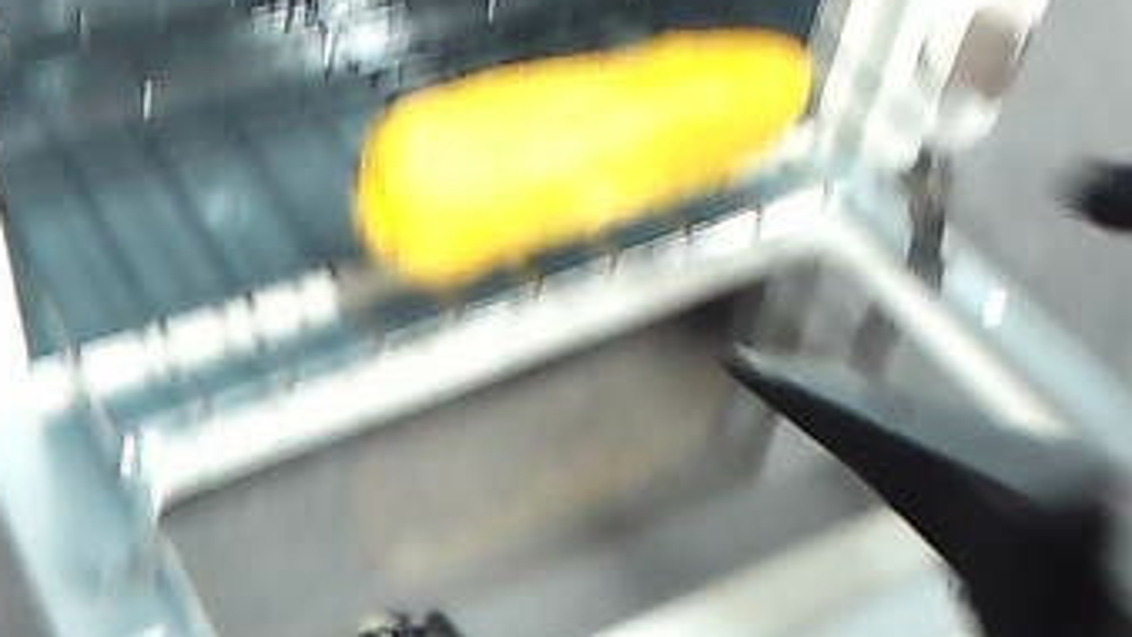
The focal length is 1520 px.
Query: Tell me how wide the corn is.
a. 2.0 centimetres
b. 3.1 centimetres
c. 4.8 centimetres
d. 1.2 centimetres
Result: c. 4.8 centimetres
